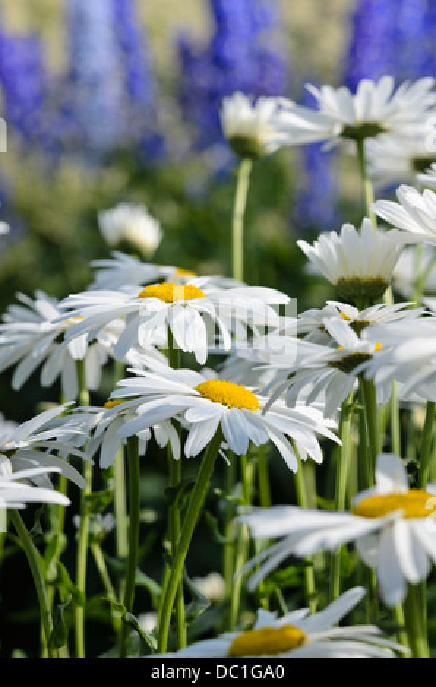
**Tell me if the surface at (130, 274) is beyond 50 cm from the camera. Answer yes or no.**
Yes.

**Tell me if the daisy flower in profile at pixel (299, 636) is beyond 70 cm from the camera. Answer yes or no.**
No.

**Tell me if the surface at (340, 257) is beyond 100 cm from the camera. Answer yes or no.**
No.

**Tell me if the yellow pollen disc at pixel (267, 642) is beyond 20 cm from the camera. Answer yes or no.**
Yes.

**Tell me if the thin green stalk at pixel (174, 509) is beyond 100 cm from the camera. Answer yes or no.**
No.

